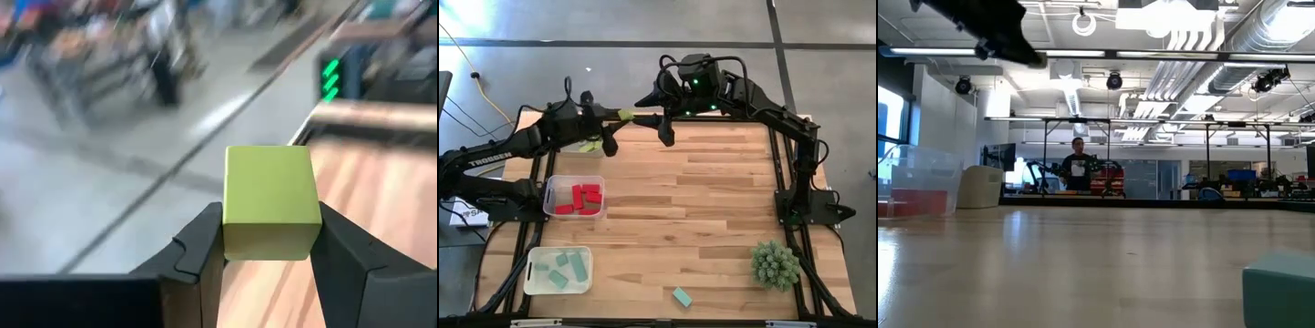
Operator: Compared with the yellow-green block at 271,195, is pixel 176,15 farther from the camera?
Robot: yes
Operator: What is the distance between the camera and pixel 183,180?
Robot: ~222cm
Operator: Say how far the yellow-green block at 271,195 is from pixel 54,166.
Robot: ~315cm
